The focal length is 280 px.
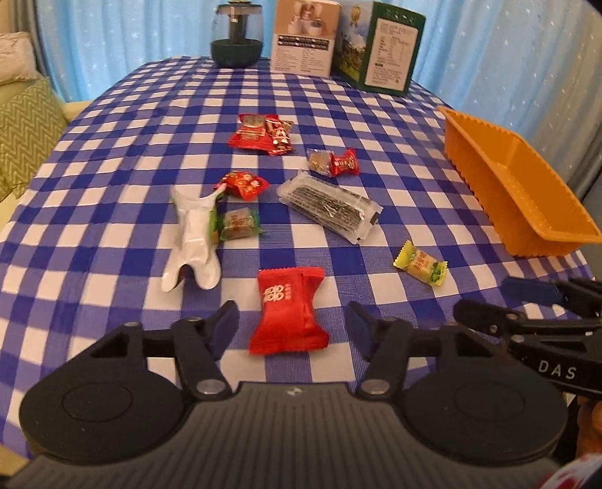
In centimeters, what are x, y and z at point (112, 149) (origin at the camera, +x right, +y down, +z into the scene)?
(-23.0, -11.4, 29.2)

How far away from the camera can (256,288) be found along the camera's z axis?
0.196m

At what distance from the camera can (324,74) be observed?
546 mm

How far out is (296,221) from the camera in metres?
0.244

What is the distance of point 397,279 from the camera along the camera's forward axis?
21.4cm

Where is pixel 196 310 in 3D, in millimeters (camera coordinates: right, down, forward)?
(-65, 49, 178)

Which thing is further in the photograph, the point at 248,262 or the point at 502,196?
the point at 502,196

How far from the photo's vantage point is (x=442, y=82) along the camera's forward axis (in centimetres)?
74.7

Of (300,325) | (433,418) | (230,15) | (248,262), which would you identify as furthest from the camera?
(230,15)

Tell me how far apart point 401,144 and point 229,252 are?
0.980 feet

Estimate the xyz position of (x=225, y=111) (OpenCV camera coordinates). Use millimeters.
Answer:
(-99, -186, 375)

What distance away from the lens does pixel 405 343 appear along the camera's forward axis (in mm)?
79

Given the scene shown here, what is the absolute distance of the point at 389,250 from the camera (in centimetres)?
23.4

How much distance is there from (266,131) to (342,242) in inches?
6.30

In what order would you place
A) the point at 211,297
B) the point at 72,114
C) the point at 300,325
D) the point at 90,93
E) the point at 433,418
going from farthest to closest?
the point at 90,93, the point at 72,114, the point at 211,297, the point at 300,325, the point at 433,418

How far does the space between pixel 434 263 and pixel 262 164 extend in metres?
0.198

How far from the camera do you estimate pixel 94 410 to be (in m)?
0.042

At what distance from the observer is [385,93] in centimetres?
51.8

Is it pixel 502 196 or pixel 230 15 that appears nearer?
pixel 502 196

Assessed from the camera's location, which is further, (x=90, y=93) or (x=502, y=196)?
(x=90, y=93)

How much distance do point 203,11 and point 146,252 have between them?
886 millimetres

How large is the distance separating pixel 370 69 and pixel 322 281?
0.477 metres

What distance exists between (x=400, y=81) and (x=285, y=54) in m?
0.251
